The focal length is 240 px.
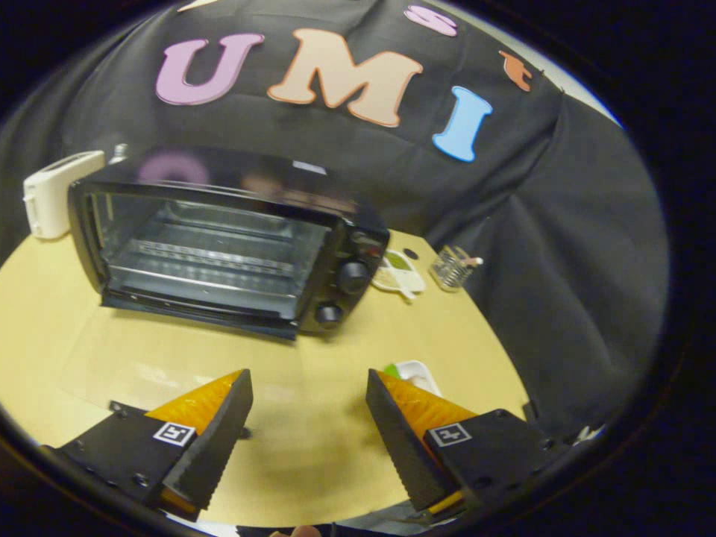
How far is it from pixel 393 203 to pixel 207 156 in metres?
0.572

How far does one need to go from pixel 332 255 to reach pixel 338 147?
49.4 cm

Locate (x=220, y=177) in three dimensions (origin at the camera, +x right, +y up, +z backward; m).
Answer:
(-0.129, 0.104, -0.194)

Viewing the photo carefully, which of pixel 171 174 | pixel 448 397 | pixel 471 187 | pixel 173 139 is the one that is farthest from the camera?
pixel 471 187

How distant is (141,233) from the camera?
0.255 meters

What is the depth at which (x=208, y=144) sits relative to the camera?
0.481m

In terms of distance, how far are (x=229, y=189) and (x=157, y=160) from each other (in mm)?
142

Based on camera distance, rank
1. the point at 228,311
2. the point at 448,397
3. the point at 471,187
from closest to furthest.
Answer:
1. the point at 228,311
2. the point at 448,397
3. the point at 471,187

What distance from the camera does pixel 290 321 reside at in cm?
29.4

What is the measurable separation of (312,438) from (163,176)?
0.338 m

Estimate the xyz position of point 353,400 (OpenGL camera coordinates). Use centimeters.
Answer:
(0.1, -18.2, -25.7)

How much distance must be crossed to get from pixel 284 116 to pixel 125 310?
59.8 centimetres

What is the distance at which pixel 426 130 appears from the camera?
0.580 metres

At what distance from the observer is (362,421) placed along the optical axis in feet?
0.759

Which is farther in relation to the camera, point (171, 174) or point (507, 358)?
point (507, 358)

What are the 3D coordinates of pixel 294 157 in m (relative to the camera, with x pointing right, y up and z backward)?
(-0.156, 0.340, -0.571)

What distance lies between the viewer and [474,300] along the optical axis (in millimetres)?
992

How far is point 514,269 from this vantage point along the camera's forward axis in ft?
2.772

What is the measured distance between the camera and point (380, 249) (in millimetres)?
240

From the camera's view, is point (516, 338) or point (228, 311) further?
point (516, 338)

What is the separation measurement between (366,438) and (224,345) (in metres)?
0.216

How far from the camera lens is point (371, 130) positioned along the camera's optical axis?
22.02 inches

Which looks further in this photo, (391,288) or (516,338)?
(516,338)
